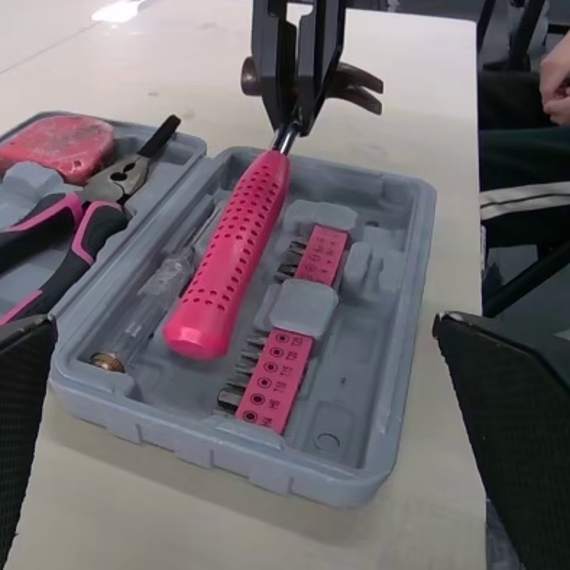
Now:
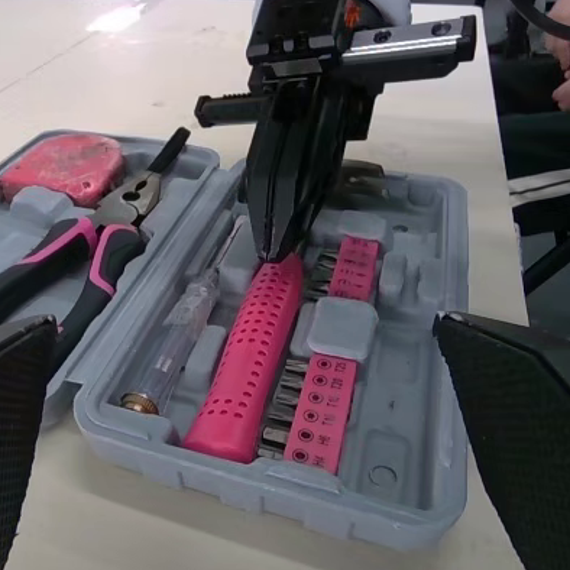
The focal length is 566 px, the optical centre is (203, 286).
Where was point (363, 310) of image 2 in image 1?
[325, 293]
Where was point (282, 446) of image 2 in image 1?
[235, 407]
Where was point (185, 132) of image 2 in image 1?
[176, 120]
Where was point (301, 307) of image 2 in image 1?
[268, 287]
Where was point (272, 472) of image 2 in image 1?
[222, 427]
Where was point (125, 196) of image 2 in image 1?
[112, 176]
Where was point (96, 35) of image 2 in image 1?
[99, 24]
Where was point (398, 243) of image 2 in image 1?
[367, 236]
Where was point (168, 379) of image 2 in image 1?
[136, 344]
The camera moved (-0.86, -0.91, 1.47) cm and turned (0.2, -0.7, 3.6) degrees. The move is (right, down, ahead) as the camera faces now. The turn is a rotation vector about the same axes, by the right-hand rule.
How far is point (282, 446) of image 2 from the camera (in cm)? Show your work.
In image 1: (235, 407)
Lens distortion: small
Without the rotation = (235, 407) rotated by (-0.2, 0.7, -3.6) degrees = (250, 407)
Parallax in y = 407 - 446 = -39 px
Pixels from centre = 407 - 286 = 121 px
Depth = (focal length · move down - pixels from centre · move ahead) / parallax = (566 · (-0.91) - 121 · 1.47) / (-39) = (-515.06 - 177.87) / (-39) = -692.93 / (-39) = 17.8 cm
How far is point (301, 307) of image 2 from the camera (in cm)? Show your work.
In image 1: (268, 287)
Lens distortion: small
Without the rotation = (268, 287) rotated by (-0.2, 0.7, -3.6) degrees = (275, 285)
Parallax in x = 275 - 301 = -26 px
Pixels from centre = 275 - 203 = 72 px
Depth = (focal length · move right - pixels from centre · move ahead) / parallax = (566 · (-0.86) - 72 · 1.47) / (-26) = (-486.76 - 105.84) / (-26) = -592.6 / (-26) = 22.8 cm
